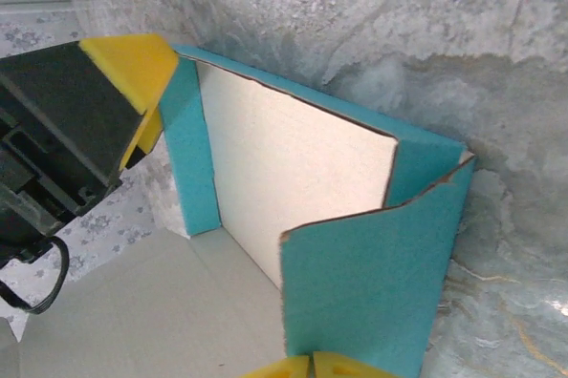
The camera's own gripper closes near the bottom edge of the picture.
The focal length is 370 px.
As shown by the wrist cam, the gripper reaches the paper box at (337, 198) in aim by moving up.
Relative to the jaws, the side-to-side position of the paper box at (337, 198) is 1 cm to the right.
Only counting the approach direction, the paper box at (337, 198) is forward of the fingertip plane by 6 cm.
